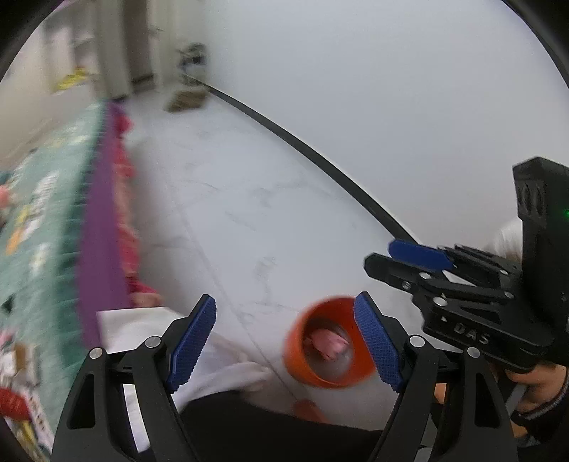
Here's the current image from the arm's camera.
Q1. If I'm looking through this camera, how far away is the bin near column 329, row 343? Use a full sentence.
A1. Along the camera's viewing axis, the bin near column 329, row 343 is 62.5 cm out.

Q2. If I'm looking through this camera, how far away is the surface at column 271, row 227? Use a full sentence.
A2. Along the camera's viewing axis, the surface at column 271, row 227 is 93.7 cm out.

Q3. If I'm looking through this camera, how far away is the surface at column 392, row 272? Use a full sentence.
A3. Along the camera's viewing axis, the surface at column 392, row 272 is 13.7 cm out.

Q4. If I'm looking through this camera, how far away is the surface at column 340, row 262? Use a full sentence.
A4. Along the camera's viewing axis, the surface at column 340, row 262 is 87.8 cm out.

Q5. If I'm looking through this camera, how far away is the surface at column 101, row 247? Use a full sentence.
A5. Along the camera's viewing axis, the surface at column 101, row 247 is 32.8 cm out.

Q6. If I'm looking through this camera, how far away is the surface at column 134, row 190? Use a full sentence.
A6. Along the camera's viewing axis, the surface at column 134, row 190 is 100.1 cm out.

